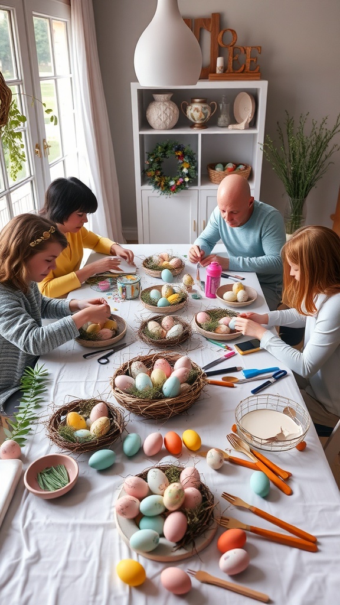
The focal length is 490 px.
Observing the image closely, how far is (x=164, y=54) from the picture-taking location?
1598mm

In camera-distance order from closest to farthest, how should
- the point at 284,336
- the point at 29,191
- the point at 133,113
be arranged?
the point at 284,336, the point at 29,191, the point at 133,113

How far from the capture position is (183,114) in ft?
13.3

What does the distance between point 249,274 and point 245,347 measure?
679 mm

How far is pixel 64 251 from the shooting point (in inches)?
88.9

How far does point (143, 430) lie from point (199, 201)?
2820 millimetres

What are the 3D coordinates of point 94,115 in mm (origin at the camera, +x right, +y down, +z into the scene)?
(-584, -1451, 3785)

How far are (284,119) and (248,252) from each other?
2.04 metres

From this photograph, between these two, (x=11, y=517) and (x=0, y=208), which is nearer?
(x=11, y=517)

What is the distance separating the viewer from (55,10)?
3.20m

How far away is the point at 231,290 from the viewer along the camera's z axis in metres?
2.02

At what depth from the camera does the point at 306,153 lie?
156 inches

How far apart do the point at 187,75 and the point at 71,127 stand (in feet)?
7.99

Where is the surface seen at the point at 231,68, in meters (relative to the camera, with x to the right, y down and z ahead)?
(0.47, -1.77, 3.68)

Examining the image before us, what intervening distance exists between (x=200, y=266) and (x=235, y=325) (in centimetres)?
63

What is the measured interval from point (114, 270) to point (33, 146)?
1185 mm

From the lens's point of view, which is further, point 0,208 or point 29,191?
point 29,191

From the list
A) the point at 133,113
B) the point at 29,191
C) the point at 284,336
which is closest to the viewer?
the point at 284,336

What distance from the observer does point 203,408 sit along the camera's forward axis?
4.47 ft

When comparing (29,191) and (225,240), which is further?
(29,191)

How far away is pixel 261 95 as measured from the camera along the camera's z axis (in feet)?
11.6

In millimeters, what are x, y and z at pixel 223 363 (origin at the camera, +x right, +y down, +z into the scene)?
(172, 196, 1567)

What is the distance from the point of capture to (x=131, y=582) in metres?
0.90
